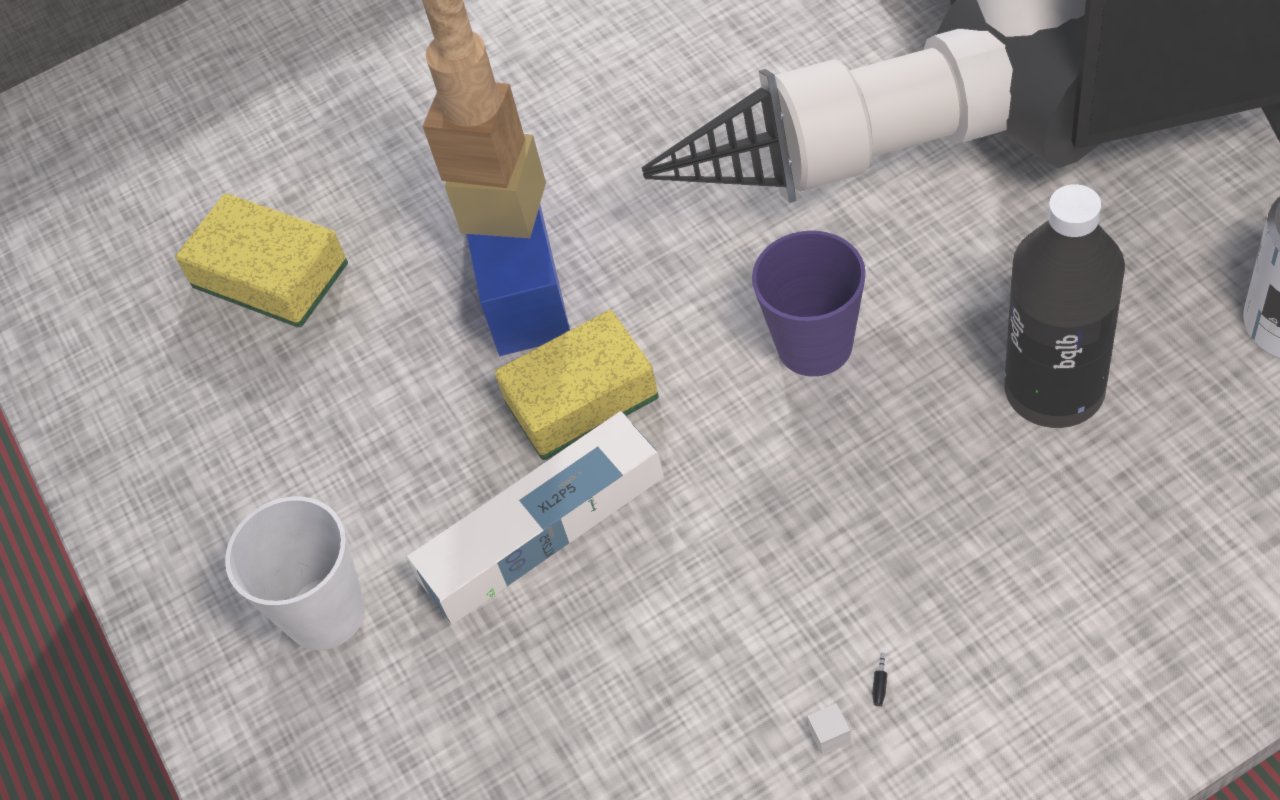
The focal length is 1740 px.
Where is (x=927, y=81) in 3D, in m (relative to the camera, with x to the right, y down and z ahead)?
(0.199, -0.221, 1.206)

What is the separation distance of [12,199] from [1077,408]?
874 millimetres

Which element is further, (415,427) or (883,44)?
(883,44)

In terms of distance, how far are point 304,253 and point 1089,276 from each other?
1.915 ft

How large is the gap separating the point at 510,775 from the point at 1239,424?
1.759 ft

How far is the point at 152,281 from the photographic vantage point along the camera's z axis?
53.90 inches

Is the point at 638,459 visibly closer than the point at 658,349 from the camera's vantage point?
Yes

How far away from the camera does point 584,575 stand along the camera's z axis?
1.171m

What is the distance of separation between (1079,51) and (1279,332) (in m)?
0.232

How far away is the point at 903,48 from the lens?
1.398 metres

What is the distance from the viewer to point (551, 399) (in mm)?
1205

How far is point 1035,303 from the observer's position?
1.082 m

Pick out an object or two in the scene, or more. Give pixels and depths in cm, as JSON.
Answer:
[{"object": "cup", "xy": [810, 290], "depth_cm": 124.1}, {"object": "plug", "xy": [879, 683], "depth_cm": 109.1}]

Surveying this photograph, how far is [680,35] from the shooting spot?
1.440 meters

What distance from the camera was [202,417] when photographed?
4.227ft

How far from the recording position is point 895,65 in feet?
3.982

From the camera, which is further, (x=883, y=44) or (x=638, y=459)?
(x=883, y=44)

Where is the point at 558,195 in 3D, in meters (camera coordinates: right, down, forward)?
(-0.064, -0.160, 1.361)
